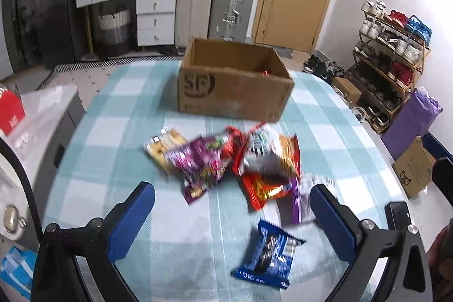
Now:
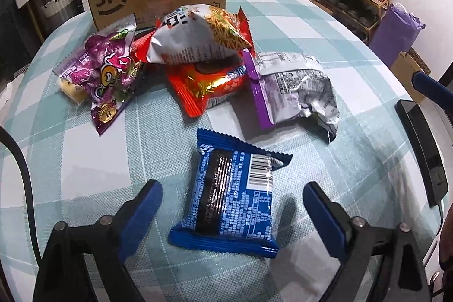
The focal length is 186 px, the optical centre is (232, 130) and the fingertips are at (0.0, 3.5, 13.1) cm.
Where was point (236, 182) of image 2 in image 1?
[278, 250]
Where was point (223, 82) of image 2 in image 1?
[277, 192]
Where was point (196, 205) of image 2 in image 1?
[257, 258]
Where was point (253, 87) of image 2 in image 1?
[294, 199]
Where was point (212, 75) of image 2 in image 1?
[271, 186]
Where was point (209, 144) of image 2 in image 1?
[265, 229]
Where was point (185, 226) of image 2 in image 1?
[247, 267]
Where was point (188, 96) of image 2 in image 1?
[254, 195]
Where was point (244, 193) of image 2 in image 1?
[281, 256]
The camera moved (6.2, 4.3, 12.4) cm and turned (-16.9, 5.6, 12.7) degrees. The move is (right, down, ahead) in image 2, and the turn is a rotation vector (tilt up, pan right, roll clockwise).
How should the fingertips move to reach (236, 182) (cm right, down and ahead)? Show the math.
Same point in image 1: (278, 250)
Lens distortion: too large to triangulate
Depth by eye ≈ 12.4 cm
Right of the camera = (x - centre x) · depth / focal length = (236 - 232) · 12.4 / 186 = 0.3 cm
Down from the camera = (y - centre y) · depth / focal length = (182 - 130) · 12.4 / 186 = 3.5 cm
From the fingertips = (right, down, depth) - fingertips = (0.3, 3.5, 12.4) - (0.0, 3.5, 13.1) = (0.3, 0.0, -0.7) cm
If I closed now, would that point be between the fingertips? yes
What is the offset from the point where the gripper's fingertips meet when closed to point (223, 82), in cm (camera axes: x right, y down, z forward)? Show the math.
Same point in image 1: (277, 192)
Lens distortion: too large to triangulate
Depth by eye ≈ 16.4 cm
Right of the camera ≈ -0.8 cm
Down from the camera ≈ -4.4 cm
From the fingertips = (right, down, depth) - fingertips = (-0.8, -4.4, 16.4) - (0.0, 3.5, 13.1) = (-0.8, -7.9, 3.3) cm
If I closed now, would that point be between the fingertips? no
